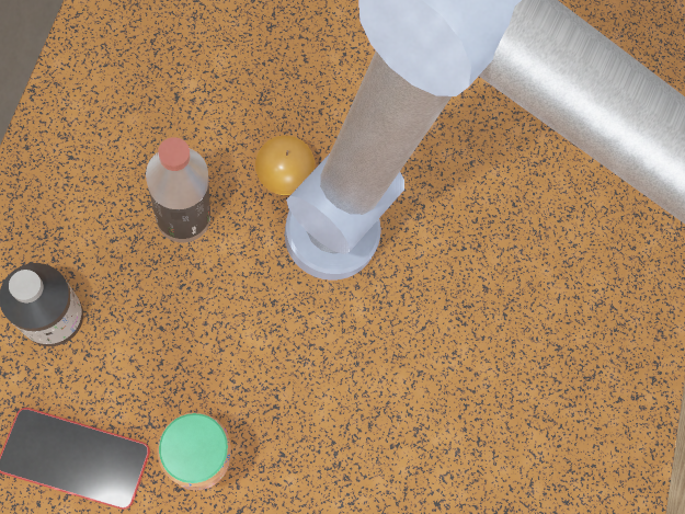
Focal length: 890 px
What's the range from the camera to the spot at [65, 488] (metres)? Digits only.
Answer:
0.936
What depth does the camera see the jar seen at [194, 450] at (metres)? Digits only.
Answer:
0.838
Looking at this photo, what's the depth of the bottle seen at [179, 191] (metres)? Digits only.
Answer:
0.892
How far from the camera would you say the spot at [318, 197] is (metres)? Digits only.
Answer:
0.875
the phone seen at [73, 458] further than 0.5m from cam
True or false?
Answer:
true
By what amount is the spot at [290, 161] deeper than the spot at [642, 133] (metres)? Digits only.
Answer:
0.468
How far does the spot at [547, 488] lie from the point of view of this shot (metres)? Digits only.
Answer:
1.008
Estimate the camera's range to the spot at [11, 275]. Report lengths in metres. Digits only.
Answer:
0.893
